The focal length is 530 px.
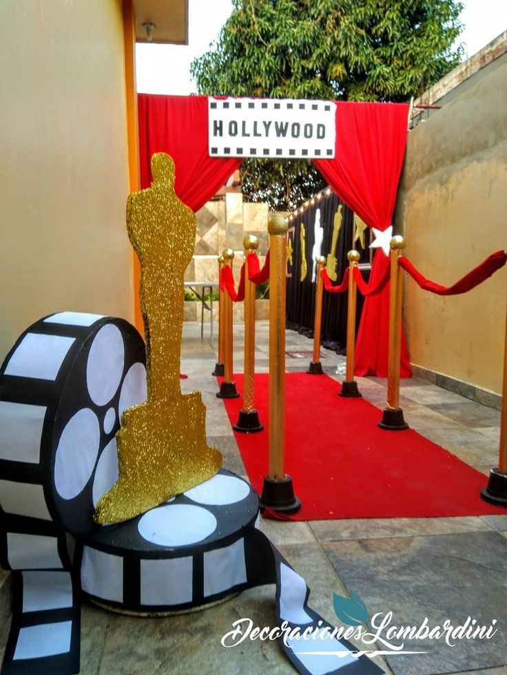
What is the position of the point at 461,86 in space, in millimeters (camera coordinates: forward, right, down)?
(5035, 1990, -2401)

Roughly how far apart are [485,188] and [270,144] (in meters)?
2.29

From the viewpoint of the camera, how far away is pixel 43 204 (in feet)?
6.41

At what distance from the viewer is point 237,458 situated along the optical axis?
9.84ft

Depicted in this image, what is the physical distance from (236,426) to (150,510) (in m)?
1.87

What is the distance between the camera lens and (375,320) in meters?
5.81

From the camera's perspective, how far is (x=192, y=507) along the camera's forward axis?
1765 mm

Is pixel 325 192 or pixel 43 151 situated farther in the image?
pixel 325 192

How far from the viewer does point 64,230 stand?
2.31 metres

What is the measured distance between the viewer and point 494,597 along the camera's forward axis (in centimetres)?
167

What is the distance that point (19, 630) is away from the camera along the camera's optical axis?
137 cm

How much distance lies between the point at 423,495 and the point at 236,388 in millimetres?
2644

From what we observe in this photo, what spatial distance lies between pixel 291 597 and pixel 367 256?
582cm

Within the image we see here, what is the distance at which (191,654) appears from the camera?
4.53 ft

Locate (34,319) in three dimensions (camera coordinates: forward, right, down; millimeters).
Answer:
(1790, -745, -61)

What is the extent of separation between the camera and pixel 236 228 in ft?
43.5

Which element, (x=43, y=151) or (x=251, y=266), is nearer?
(x=43, y=151)

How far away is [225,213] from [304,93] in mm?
3373

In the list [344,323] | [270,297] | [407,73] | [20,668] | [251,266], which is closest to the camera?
[20,668]

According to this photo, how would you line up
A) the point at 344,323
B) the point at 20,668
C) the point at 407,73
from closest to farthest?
the point at 20,668 → the point at 344,323 → the point at 407,73

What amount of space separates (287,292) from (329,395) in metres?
8.59

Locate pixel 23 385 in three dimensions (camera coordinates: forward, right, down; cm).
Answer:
(134, -58, 12)
